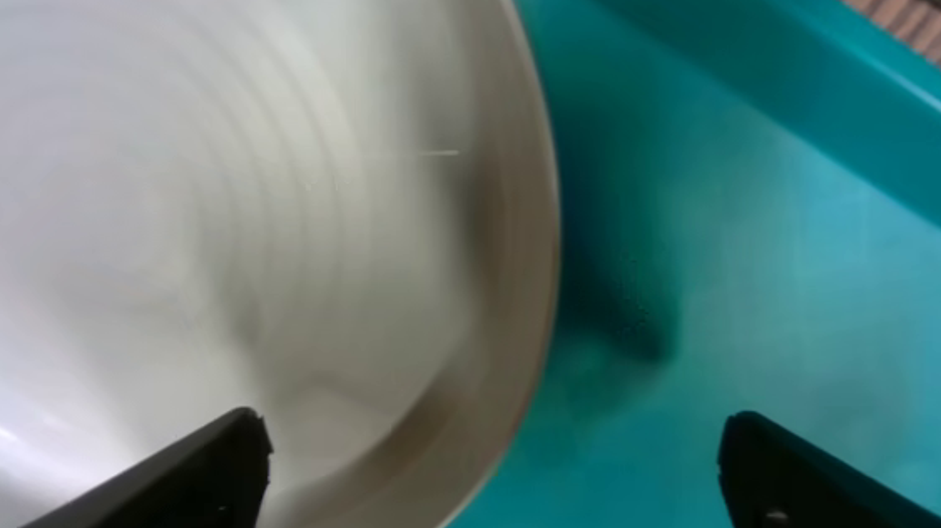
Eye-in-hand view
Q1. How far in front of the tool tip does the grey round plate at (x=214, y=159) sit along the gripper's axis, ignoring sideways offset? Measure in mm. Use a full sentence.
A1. The remaining forward travel before the fingers are even with the grey round plate at (x=214, y=159) is 31mm.

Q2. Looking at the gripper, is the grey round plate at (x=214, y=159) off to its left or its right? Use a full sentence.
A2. In this image, the grey round plate at (x=214, y=159) sits on the gripper's left.

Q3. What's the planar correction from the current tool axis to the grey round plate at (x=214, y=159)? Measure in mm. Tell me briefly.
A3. You'd move 55mm left and 41mm up.

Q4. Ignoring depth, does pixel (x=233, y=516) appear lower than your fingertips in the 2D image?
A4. Yes.

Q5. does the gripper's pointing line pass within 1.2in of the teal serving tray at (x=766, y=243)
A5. No

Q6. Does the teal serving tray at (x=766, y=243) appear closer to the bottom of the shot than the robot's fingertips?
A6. No.

